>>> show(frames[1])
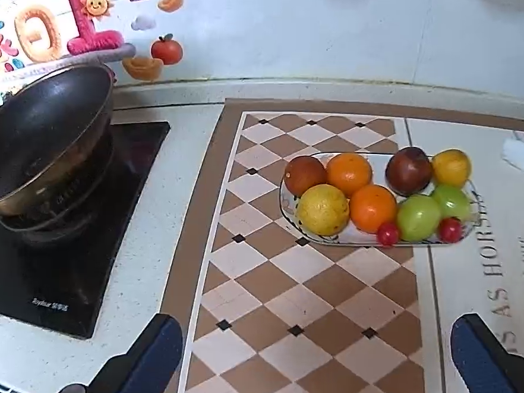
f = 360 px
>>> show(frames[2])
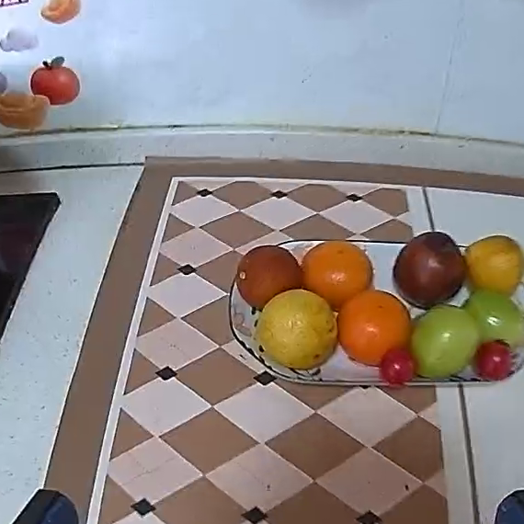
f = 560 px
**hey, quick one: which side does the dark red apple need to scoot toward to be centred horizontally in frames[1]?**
Left

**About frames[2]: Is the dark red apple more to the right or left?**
Right

